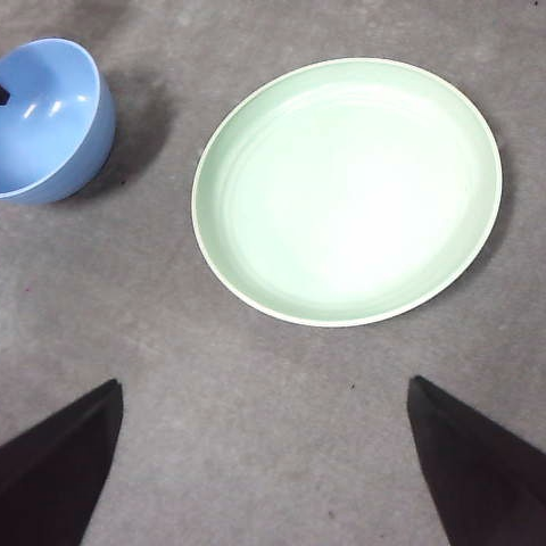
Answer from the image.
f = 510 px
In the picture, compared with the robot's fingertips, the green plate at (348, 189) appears higher.
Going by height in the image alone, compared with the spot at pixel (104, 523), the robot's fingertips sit higher.
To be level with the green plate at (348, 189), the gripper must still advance 0.246 meters.
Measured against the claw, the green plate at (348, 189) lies right.
